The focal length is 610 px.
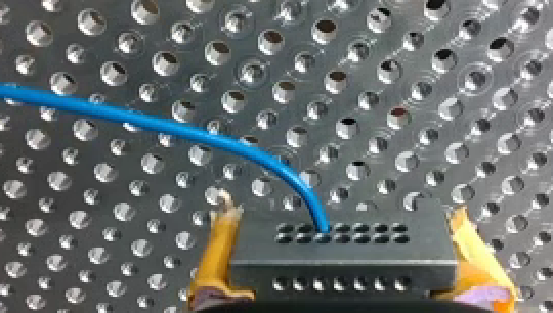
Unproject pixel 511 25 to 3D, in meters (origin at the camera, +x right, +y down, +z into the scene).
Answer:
(0.083, -0.046, 0.211)

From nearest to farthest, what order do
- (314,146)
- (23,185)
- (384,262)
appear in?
(384,262), (314,146), (23,185)

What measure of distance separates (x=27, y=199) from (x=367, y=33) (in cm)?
15.8

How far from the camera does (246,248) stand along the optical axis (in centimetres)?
11.7

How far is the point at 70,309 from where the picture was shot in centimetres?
30.1

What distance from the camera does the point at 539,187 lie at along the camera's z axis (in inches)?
9.60

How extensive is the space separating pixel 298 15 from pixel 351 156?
0.061m

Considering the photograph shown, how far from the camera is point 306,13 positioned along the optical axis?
215 mm

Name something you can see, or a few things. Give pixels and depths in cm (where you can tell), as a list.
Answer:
- grey connector [343,279]: 11.2 cm
- blue cable [99,111]

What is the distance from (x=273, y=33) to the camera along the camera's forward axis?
0.736 ft

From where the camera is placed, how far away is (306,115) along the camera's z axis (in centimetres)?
23.6

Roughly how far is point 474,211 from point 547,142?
0.137 ft

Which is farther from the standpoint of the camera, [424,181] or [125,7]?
[424,181]

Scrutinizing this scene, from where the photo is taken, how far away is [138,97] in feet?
0.786

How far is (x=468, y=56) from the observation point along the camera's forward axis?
21.8 centimetres

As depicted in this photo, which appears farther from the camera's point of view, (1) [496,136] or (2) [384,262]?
(1) [496,136]

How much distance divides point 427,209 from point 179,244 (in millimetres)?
171

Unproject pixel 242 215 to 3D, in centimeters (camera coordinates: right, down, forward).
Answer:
(-0.7, 1.2, 12.8)
